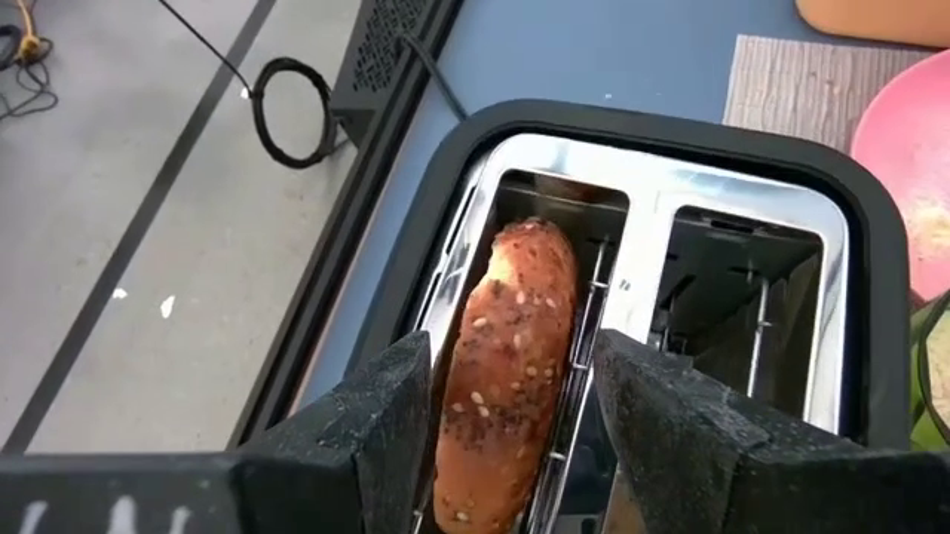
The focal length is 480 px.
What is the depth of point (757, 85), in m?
0.323
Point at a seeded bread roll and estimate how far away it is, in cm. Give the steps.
Location: (505, 364)
Edges: (450, 366), (559, 391)
Span in pixels = √((559 − 450)² + (391 − 366)²) = 112 px
True span ≈ 2.5 cm
Distance from the camera = focal length × true span / span in pixels = 480 × 2.5 / 112 = 10.7 cm
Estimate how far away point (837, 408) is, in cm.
9.8
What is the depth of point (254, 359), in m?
1.227
